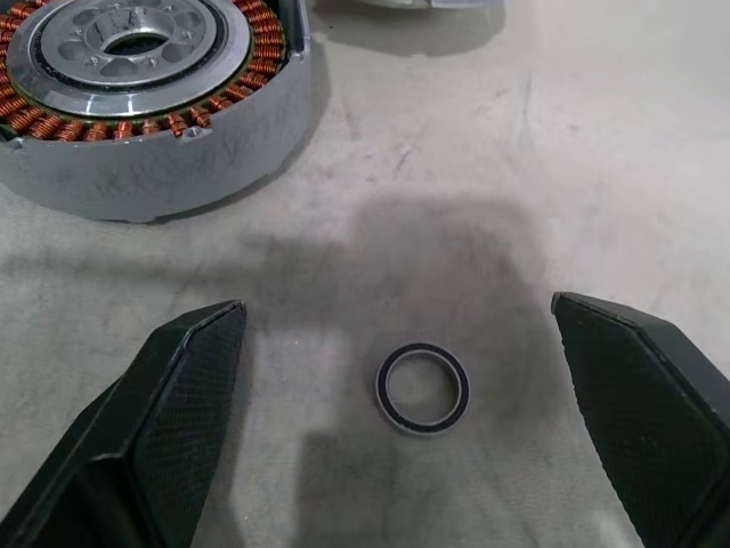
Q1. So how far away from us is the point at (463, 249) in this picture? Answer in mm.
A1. 124

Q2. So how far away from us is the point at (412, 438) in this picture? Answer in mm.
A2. 97

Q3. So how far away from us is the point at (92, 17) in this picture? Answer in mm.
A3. 116

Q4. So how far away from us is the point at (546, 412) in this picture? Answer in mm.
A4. 101

